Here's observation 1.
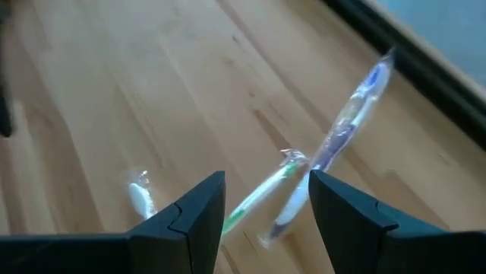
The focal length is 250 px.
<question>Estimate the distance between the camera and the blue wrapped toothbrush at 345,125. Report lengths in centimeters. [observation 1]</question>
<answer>22.6 cm.</answer>
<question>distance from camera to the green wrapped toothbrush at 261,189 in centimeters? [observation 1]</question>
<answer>21.8 cm.</answer>
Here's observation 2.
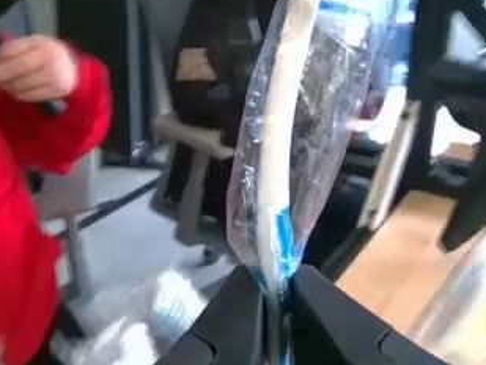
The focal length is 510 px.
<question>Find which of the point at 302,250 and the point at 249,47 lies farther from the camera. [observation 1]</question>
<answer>The point at 249,47.</answer>
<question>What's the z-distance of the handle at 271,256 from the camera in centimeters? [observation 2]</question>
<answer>9.8 cm.</answer>
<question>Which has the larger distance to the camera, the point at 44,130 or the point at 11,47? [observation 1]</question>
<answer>The point at 11,47.</answer>
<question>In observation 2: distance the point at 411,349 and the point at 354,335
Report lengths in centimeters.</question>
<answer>0.8 cm.</answer>
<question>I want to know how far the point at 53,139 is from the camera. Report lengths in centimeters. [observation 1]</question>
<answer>27.2 cm.</answer>
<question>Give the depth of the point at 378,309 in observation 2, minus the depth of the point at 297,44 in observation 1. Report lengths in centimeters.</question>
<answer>17.0 cm.</answer>
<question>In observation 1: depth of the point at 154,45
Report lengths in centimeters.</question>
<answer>29.6 cm.</answer>
